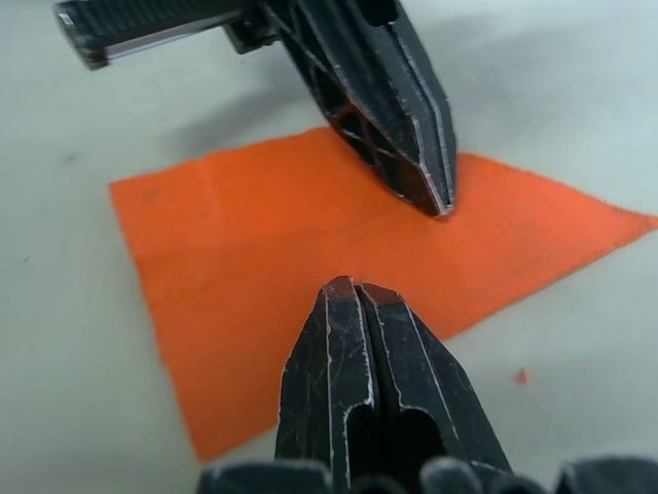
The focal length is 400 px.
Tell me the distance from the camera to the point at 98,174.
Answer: Roughly 117 mm.
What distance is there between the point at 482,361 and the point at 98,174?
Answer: Roughly 118 mm.
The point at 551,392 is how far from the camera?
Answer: Roughly 96 mm.
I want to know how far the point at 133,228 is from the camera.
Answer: Roughly 110 mm.
